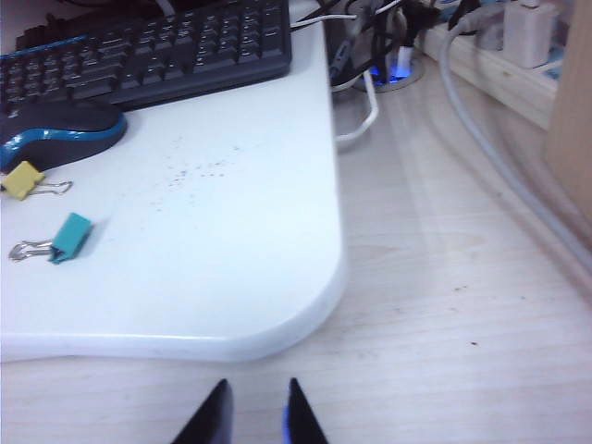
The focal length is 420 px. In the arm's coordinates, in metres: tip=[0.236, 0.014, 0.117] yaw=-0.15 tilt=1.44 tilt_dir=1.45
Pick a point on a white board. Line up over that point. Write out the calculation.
White board: at (231, 277)
Where the gripper would land: below the picture
Error right in the picture ≈ -0.037 m
Error up in the picture ≈ 0.086 m
Picture right, in the arm's axes = (cos(yaw), sin(yaw)) = (cos(-0.15), sin(-0.15)) = (0.989, -0.149)
Picture up, in the arm's axes = (-sin(yaw), cos(yaw)) = (0.149, 0.989)
Move = error right × picture right + error up × picture up = -0.037 × (0.989, -0.149) + 0.086 × (0.149, 0.989) = (-0.024, 0.091) m
New position = tip + move = (0.236, 0.014) + (-0.024, 0.091) = (0.212, 0.105) m
Length of the move = √((-0.024)² + 0.091²) = 0.094 m
Lined up to begin with (within 0.02 m)? 0.094 ≥ 0.02, so no
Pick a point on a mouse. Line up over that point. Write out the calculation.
Mouse: at (58, 132)
Where the gripper would land: below the picture
Error right in the picture ≈ -0.172 m
Error up in the picture ≈ 0.214 m
Picture right, in the arm's axes = (cos(yaw), sin(yaw)) = (cos(-0.15), sin(-0.15)) = (0.989, -0.149)
Picture up, in the arm's axes = (-sin(yaw), cos(yaw)) = (0.149, 0.989)
Move = error right × picture right + error up × picture up = -0.172 × (0.989, -0.149) + 0.214 × (0.149, 0.989) = (-0.138, 0.237) m
New position = tip + move = (0.236, 0.014) + (-0.138, 0.237) = (0.098, 0.251) m
Length of the move = √((-0.138)² + 0.237²) = 0.274 m
Lined up to begin with (within 0.02 m)? 0.274 ≥ 0.02, so no
